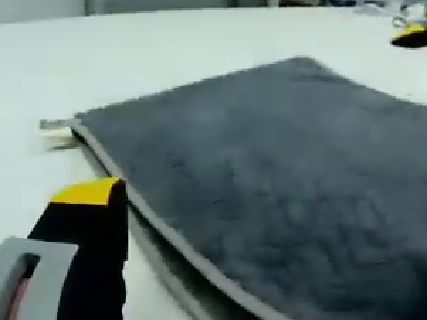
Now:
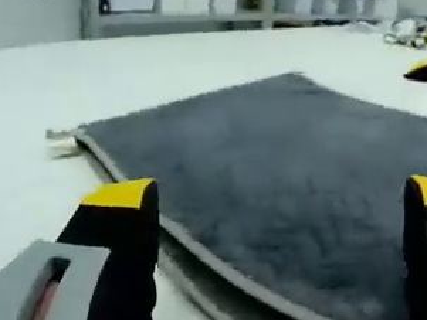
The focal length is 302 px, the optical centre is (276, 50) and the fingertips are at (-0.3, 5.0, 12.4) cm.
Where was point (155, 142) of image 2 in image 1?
[150, 133]
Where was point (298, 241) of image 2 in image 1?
[307, 254]
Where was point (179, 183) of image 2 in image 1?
[176, 181]
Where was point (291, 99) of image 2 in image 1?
[299, 86]
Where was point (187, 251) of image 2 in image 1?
[188, 264]
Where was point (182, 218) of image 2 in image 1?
[179, 224]
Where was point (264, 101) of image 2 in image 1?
[270, 87]
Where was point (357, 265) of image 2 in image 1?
[369, 284]
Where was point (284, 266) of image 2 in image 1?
[292, 285]
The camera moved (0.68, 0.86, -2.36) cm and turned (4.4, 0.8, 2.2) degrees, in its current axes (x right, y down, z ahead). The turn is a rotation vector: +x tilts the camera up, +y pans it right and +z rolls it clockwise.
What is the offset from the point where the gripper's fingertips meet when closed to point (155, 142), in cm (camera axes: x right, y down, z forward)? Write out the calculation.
Match in image 1: (150, 133)
Lens distortion: large, but it mostly cancels out here
Without the rotation = (150, 133) rotated by (-4.4, -0.8, -2.2) degrees = (146, 164)
Disparity in y = 164 - 142 = 22 px
Pixels from centre = 164 - 50 = 114 px
Depth = (focal length * move down - pixels from centre * move ahead) / disparity = (302 * 0.86 - 114 * (-2.36)) / 22 = (259.72 - (-269.04)) / 22 = 528.76 / 22 = 24.0 cm
Right of the camera: about -10.6 cm
Down from the camera: about 8.0 cm
From the fingertips = (right, down, depth) - fingertips = (-10.6, 8.0, 24.0) - (-0.3, 5.0, 12.4) = (-10.3, 3.0, 11.6) cm
Would closing now pinch that exact spot? no
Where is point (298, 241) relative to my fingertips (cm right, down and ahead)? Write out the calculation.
Match in image 1: (307, 254)
Lens distortion: too large to triangulate
Depth: about 15.0 cm
Right of the camera: about 1.3 cm
Down from the camera: about 11.1 cm
From the fingertips = (right, down, depth) - fingertips = (1.3, 11.1, 15.0) - (-0.3, 5.0, 12.4) = (1.6, 6.1, 2.6) cm
Would closing now pinch that exact spot? no
